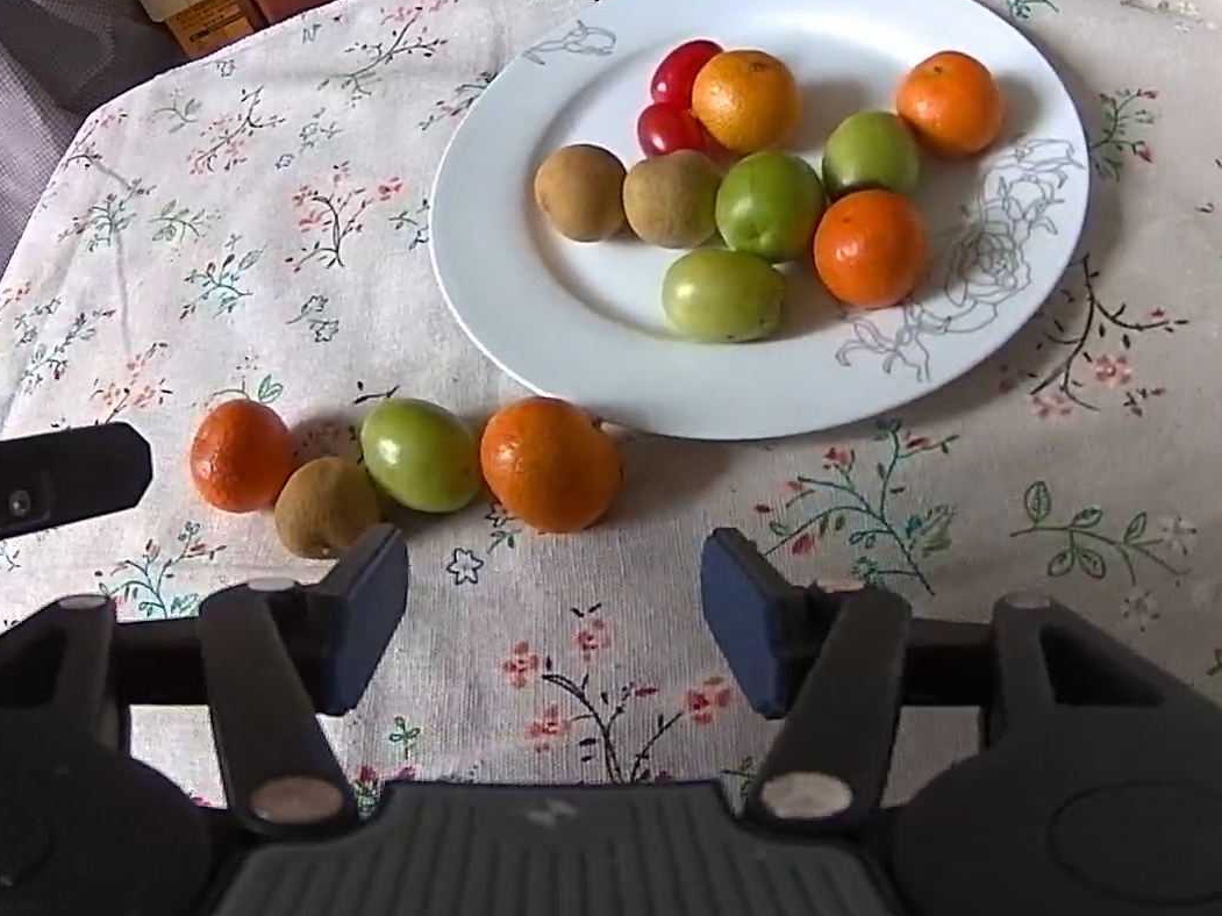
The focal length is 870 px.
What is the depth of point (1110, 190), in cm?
21.2
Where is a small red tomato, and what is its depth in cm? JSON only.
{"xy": [674, 77], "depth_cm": 26.8}
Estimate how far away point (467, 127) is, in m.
0.294
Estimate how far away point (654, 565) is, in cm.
19.5
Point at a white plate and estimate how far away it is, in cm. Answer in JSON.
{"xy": [571, 319], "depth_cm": 23.7}
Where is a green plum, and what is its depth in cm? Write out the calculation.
Position in the image: (720, 292)
Edge pixels: (662, 295), (783, 295)
Size in pixels = 783 - 662 = 121 px
Actual size ≈ 3.0 cm
Distance = focal length * actual size / size in pixels = 870 * 3.0 / 121 = 21.6 cm
